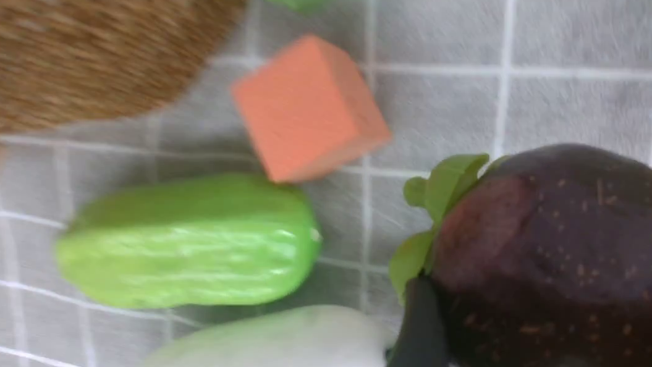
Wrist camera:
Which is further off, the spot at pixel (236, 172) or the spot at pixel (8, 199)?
the spot at pixel (8, 199)
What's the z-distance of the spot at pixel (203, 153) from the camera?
25.7 centimetres
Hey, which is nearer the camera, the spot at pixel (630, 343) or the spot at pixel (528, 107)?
the spot at pixel (630, 343)
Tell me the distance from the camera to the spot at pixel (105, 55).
18.4 centimetres
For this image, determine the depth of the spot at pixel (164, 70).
21.7 centimetres
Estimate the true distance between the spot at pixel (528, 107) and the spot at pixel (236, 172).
11.4 centimetres
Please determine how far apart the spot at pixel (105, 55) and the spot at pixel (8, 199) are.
17.5 centimetres
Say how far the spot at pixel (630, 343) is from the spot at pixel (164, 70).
18.4 centimetres
